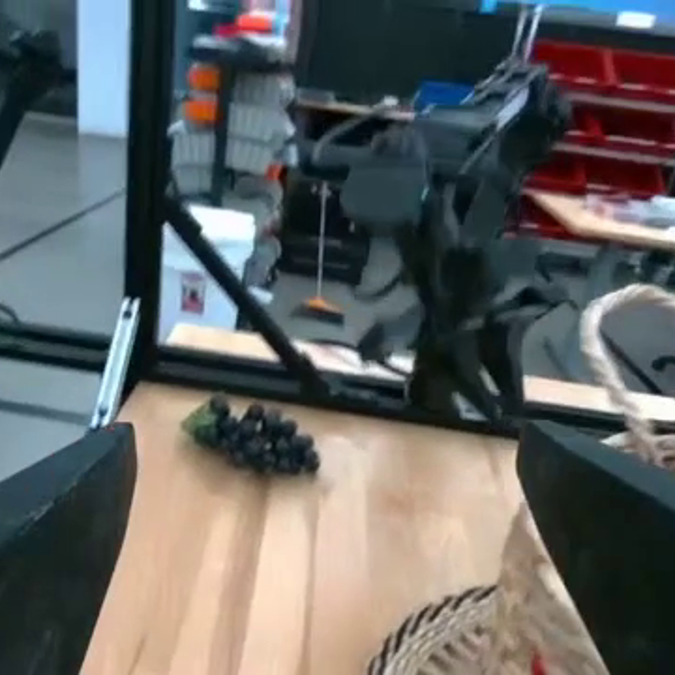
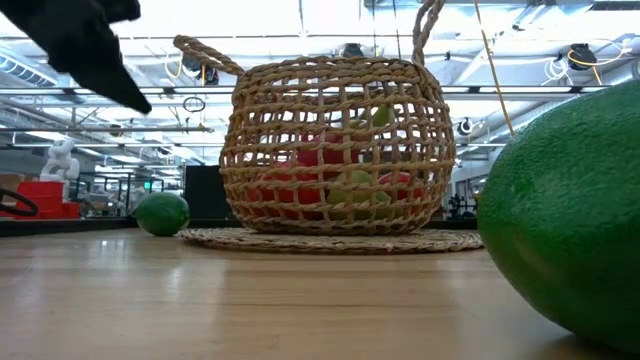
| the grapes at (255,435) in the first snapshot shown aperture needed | 62 mm |
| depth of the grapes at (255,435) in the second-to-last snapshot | 587 mm |
